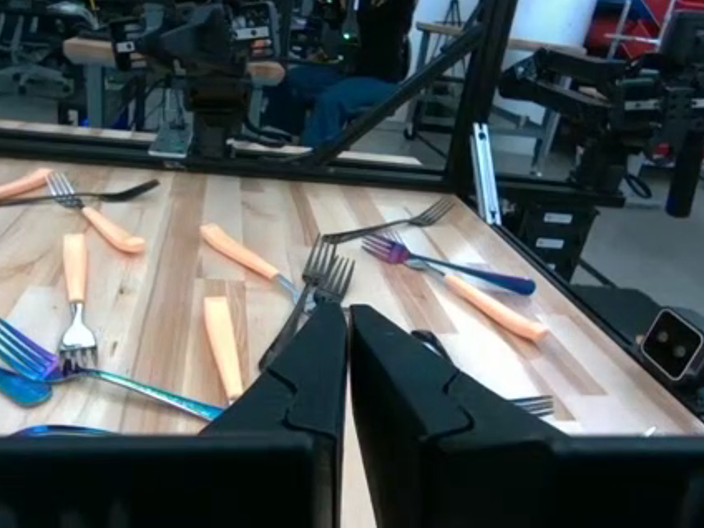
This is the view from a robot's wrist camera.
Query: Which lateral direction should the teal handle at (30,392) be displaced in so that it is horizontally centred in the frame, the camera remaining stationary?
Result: Right
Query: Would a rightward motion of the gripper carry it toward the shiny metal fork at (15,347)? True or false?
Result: False
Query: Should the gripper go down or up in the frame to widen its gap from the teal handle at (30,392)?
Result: Up
